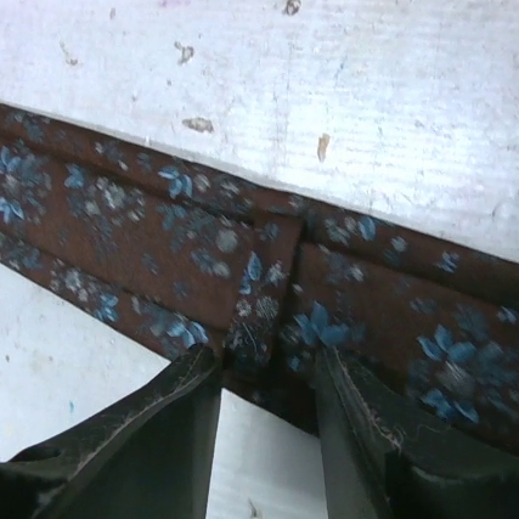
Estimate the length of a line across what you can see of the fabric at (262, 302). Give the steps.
True size ≈ 6.1 cm
Edges: (235, 391), (295, 194)
Size in pixels = √((295 - 235)² + (391 - 194)²) = 206 px
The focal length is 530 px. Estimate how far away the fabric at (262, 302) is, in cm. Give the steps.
Depth = focal length × true size / size in pixels = 530 × 6.1 / 206 = 15.7 cm
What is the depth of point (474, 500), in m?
0.044
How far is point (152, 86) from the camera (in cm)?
17.4
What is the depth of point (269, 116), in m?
0.160
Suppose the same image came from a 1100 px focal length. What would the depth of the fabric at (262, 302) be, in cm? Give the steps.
Depth = focal length × true size / size in pixels = 1100 × 6.1 / 206 = 32.6 cm
